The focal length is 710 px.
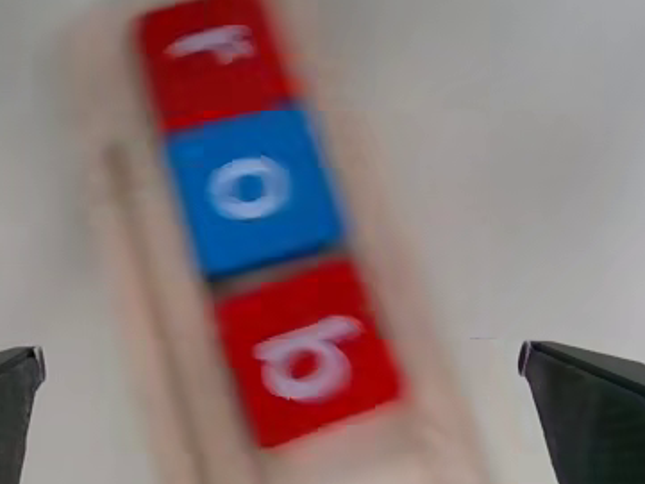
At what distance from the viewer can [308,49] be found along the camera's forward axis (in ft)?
0.58

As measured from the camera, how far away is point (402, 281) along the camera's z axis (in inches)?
6.09

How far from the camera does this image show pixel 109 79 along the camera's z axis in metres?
0.17

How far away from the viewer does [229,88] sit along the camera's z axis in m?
0.16

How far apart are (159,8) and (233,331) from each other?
0.291ft

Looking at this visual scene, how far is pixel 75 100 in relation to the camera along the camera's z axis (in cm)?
16.9

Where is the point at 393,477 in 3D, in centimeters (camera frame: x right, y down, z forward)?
(1.5, 4.9, 14.4)

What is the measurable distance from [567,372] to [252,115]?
9.1 centimetres

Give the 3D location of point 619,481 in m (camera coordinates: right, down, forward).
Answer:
(0.033, 0.027, 0.081)

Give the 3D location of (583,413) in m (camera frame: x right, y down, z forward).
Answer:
(0.032, 0.021, 0.090)

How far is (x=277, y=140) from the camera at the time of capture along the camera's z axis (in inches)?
6.13

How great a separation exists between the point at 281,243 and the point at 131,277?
35 millimetres

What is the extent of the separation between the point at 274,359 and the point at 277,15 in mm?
88

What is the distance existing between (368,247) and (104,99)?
7.3 cm

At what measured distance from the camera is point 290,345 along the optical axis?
141 mm

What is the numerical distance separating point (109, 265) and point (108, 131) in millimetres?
34

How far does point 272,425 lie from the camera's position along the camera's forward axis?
0.14 meters

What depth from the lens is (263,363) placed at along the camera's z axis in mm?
140
